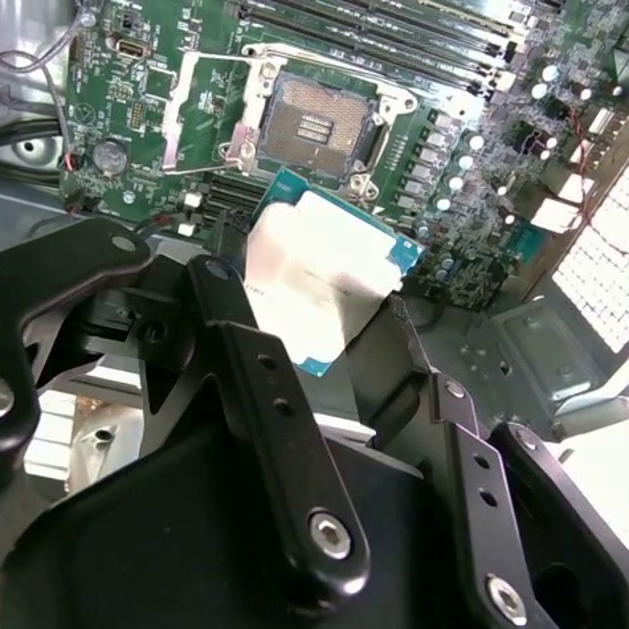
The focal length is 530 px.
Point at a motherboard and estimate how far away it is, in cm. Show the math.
Pixel: (448, 115)
Edge pixels: (73, 154), (601, 154)
Size in pixels = 601 - 73 = 528 px
Actual size ~ 30.9 cm
Depth = focal length * actual size / size in pixels = 530 * 30.9 / 528 = 31.0 cm
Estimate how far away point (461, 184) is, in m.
0.320
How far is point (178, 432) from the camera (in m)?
0.098
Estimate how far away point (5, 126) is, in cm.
32.2
